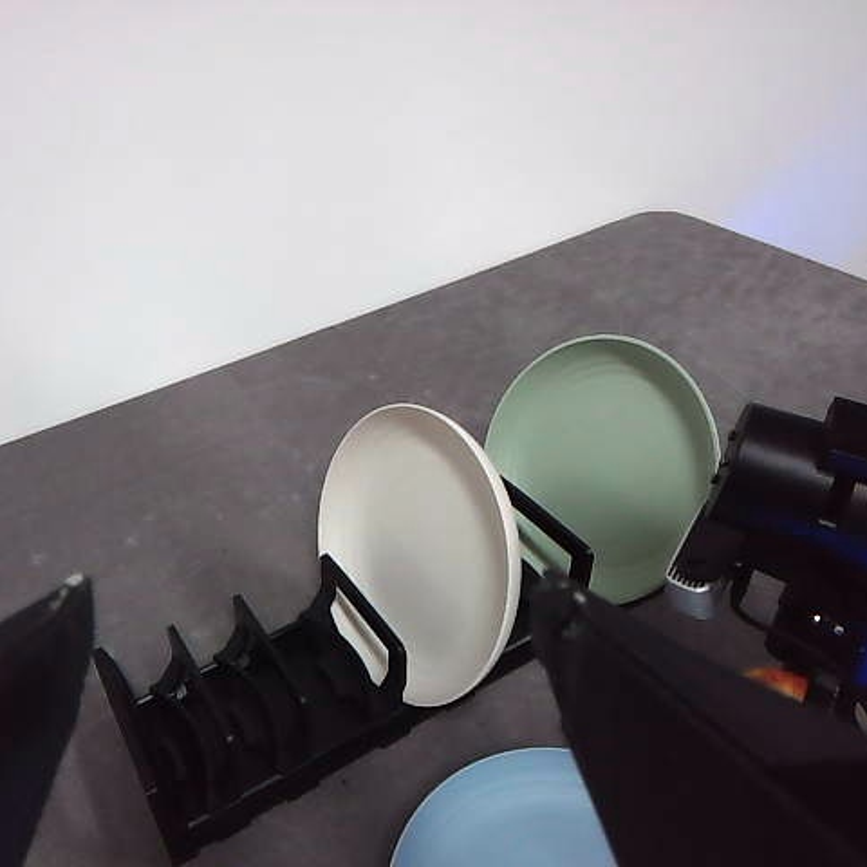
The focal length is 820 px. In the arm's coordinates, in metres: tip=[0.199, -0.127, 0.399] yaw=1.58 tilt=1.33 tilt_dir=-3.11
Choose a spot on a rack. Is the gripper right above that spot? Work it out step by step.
Rack: pixel (250, 725)
Where the gripper would land: below the image
Offset right in the image ≈ -0.078 m
Offset up in the image ≈ 0.250 m
Image right, in the arm's axes = (cos(yaw), sin(yaw)) = (cos(1.58), sin(1.58)) = (-0.009, 1.000)
Image up, in the arm's axes = (-sin(yaw), cos(yaw)) = (-1.000, -0.009)
Move = offset right * image right + offset up * image up = -0.078 * (-0.009, 1.000) + 0.250 * (-1.000, -0.009) = (-0.249, -0.080) m
Target = tip + move = (0.199, -0.127) + (-0.249, -0.080) = (-0.050, -0.207) m
Distance to move = sqrt((-0.249)^2 + (-0.080)^2) = 0.262 m
Lined up (within 0.02 m)? 0.262 >= 0.02, so no
